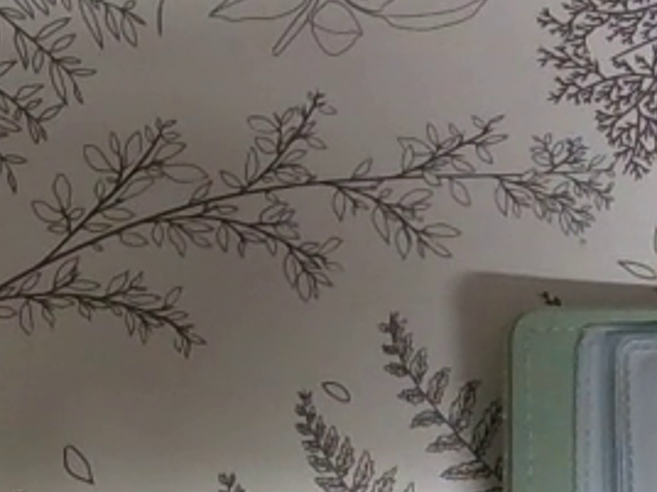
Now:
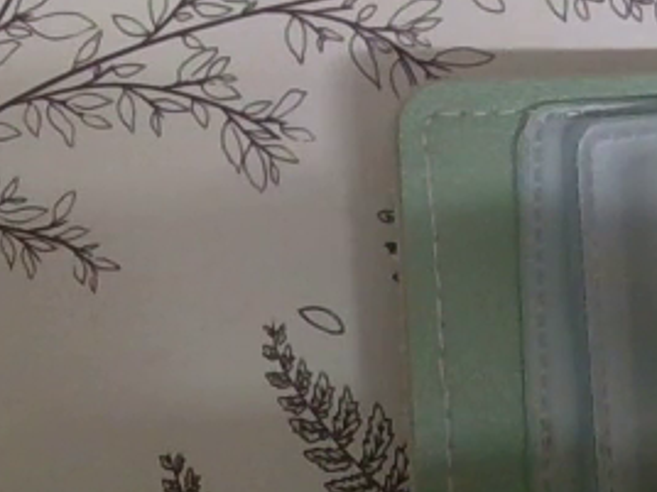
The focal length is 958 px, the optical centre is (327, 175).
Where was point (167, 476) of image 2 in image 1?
[222, 488]
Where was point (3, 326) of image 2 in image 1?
[120, 375]
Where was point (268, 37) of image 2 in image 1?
[321, 201]
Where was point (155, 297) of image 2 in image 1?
[228, 365]
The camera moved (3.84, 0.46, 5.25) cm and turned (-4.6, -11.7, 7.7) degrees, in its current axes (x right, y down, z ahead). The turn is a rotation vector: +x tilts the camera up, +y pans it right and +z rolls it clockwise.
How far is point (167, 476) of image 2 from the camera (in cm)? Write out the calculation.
Match in image 1: (222, 488)
Lens distortion: small
Corrected for the turn = (222, 488) rotated by (4.6, 11.7, -7.7) degrees = (455, 404)
Disparity in x = 455 - 167 = 288 px
Pixels from centre = 455 - 327 = 128 px
Depth = (focal length * move right - pixels from centre * move ahead) / disparity = (958 * 3.84 - 128 * 5.25) / 288 = (3678.72 - 672) / 288 = 3006.72 / 288 = 10.4 cm
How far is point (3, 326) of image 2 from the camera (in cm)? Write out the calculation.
Match in image 1: (120, 375)
Lens distortion: small
Corrected for the turn = (120, 375) rotated by (4.6, 11.7, -7.7) degrees = (342, 305)
Disparity in x = 342 - 3 = 339 px
Pixels from centre = 342 - 327 = 15 px
Depth = (focal length * move right - pixels from centre * move ahead) / disparity = (958 * 3.84 - 15 * 5.25) / 339 = (3678.72 - 78.75) / 339 = 3599.97 / 339 = 10.6 cm
